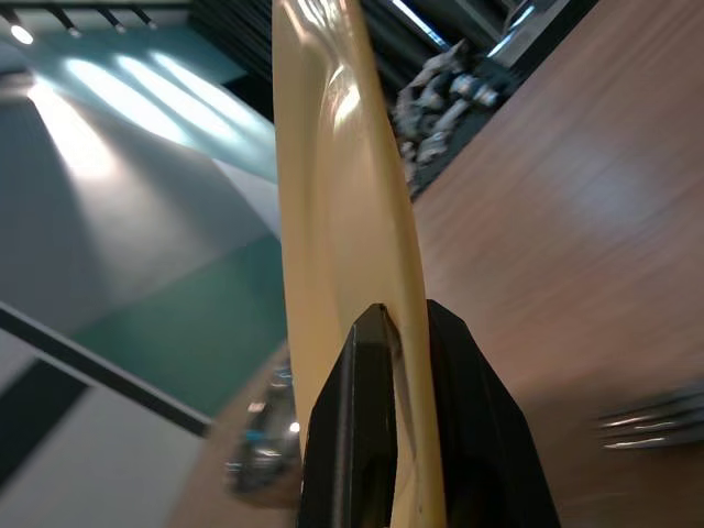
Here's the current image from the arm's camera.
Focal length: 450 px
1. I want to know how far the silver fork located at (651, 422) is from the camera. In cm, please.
Approximately 17.5 cm.
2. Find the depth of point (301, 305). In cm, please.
Approximately 20.9 cm.
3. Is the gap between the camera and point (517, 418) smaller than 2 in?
No.
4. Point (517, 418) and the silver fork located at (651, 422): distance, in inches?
Approximately 5.7 in.
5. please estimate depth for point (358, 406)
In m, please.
Approximately 0.071 m.
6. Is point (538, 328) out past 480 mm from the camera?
No.
